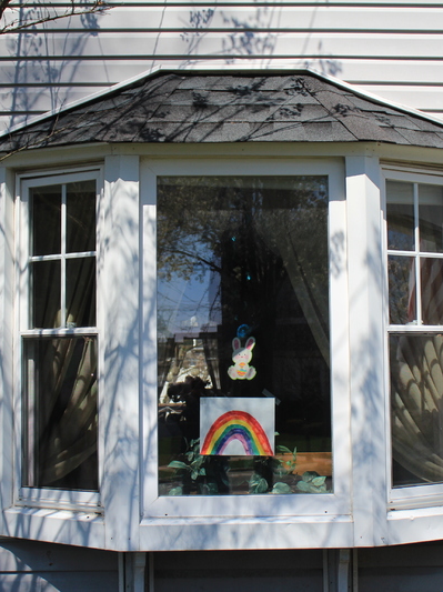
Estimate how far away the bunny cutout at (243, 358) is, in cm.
361.3
